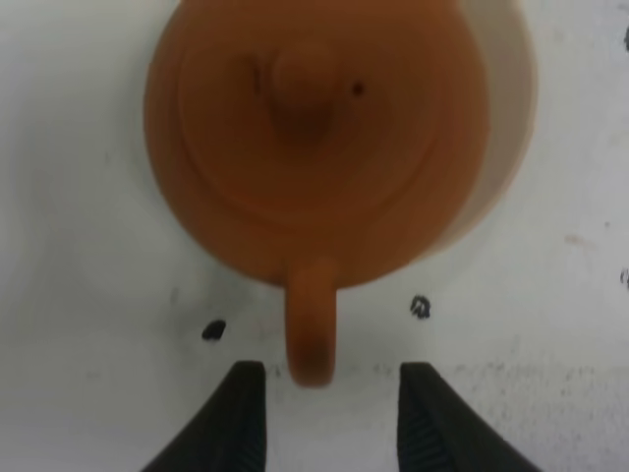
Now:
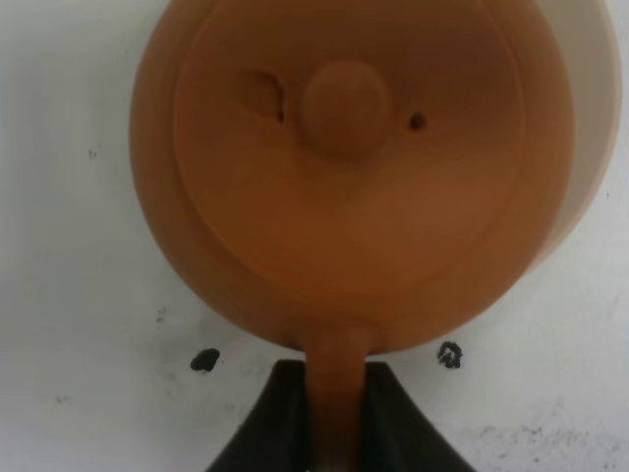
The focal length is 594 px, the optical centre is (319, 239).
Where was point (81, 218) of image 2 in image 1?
[101, 216]
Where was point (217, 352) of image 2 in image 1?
[224, 322]
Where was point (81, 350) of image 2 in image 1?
[107, 330]
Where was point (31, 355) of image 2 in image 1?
[65, 338]
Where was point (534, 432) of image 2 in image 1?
[498, 367]
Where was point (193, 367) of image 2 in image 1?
[204, 337]
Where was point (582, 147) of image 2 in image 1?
[512, 120]
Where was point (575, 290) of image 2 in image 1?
[519, 241]
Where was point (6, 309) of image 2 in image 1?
[41, 300]
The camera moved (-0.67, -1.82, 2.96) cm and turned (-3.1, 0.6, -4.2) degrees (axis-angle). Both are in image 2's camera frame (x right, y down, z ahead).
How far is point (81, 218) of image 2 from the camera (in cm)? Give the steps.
Same point in image 1: (101, 216)
Lens distortion: small
With the camera's turn undone = (101, 216) rotated by (3.1, -0.6, 4.2) degrees = (96, 167)
Shift in y = 167 - 218 = -51 px
Pixels from centre = 167 - 239 = -72 px
Depth = (focal length * move down - pixels from centre * move ahead) / shift = (594 * (-1.82) - (-72) * 2.96) / (-51) = (-1081.08 - (-213.12)) / (-51) = -867.96 / (-51) = 17.0 cm
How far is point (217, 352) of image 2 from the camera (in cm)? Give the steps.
Same point in image 1: (224, 322)
Lens distortion: small
With the camera's turn undone = (224, 322) rotated by (3.1, -0.6, 4.2) degrees = (214, 282)
Shift in y = 282 - 352 = -70 px
Pixels from centre = 282 - 239 = 43 px
Depth = (focal length * move down - pixels from centre * move ahead) / shift = (594 * (-1.82) - 43 * 2.96) / (-70) = (-1081.08 - 127.28) / (-70) = -1208.36 / (-70) = 17.3 cm
